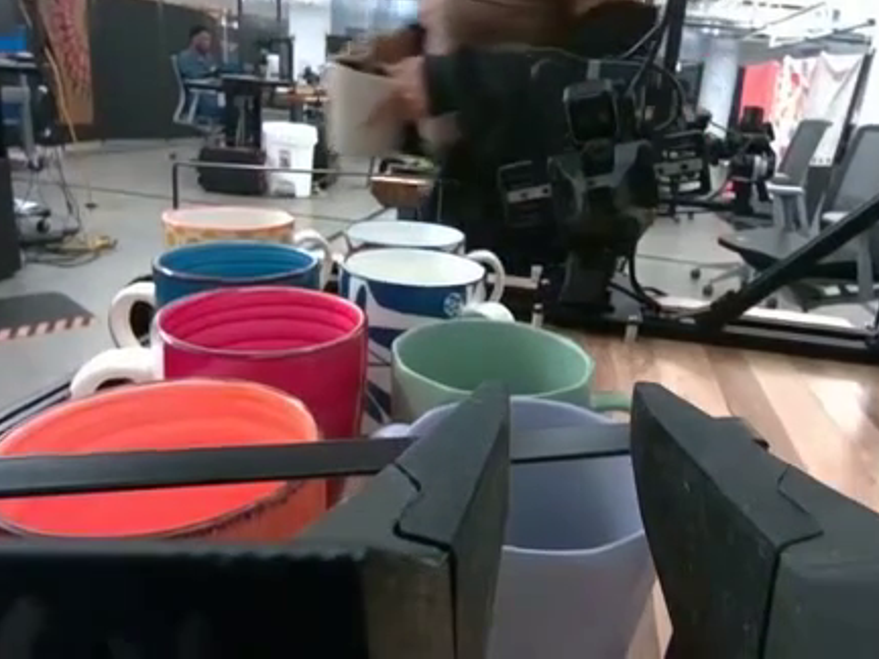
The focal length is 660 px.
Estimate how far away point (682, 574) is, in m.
0.082
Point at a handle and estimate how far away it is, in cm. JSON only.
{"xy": [137, 293], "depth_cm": 36.7}
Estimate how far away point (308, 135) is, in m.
4.912
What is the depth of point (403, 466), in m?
0.074
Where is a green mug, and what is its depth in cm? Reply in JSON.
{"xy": [462, 352], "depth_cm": 32.5}
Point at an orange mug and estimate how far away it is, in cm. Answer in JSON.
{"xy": [186, 413], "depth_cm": 21.3}
